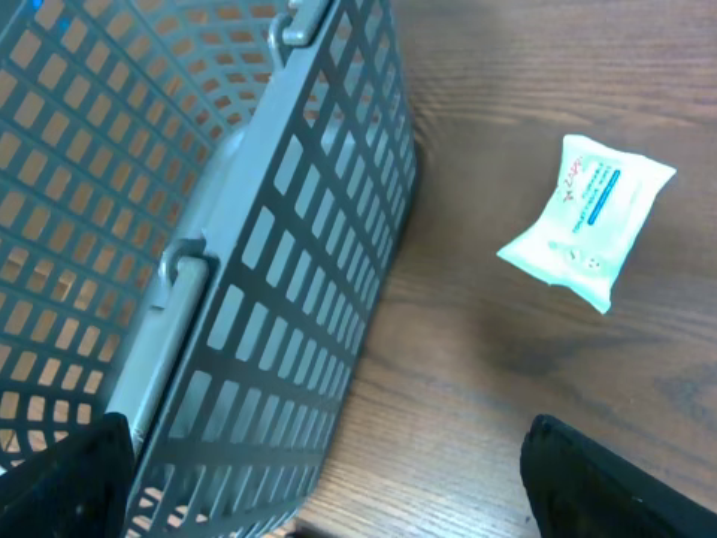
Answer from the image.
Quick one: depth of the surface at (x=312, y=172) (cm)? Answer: 23 cm
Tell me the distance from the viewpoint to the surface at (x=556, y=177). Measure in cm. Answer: 43 cm
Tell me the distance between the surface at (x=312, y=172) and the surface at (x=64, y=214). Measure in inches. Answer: 10 in
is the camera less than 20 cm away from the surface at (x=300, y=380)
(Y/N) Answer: N
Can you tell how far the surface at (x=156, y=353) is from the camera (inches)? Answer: 5 in
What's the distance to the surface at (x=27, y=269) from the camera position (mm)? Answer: 348 mm
